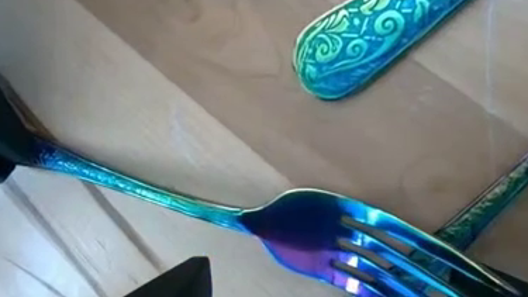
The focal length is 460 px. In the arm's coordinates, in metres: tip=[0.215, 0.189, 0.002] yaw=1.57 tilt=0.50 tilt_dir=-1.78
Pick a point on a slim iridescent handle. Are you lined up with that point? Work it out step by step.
Slim iridescent handle: pixel (349, 44)
Where the gripper would land: (344, 270)
Gap right in the image: about -0.002 m
Gap up in the image: about 0.053 m
Image right, in the arm's axes = (cos(yaw), sin(yaw)) = (cos(1.57), sin(1.57)) = (0.001, 1.000)
Image up, in the arm's axes = (-sin(yaw), cos(yaw)) = (-1.000, 0.001)
Move = gap right * image right + gap up * image up = -0.002 * (0.001, 1.000) + 0.053 * (-1.000, 0.001) = (-0.053, -0.002) m
Target = tip + move = (0.215, 0.189) + (-0.053, -0.002) = (0.162, 0.187) m
Distance to move = sqrt((-0.053)^2 + (-0.002)^2) = 0.053 m
Lined up (within 0.02 m)? 0.053 >= 0.02, so no
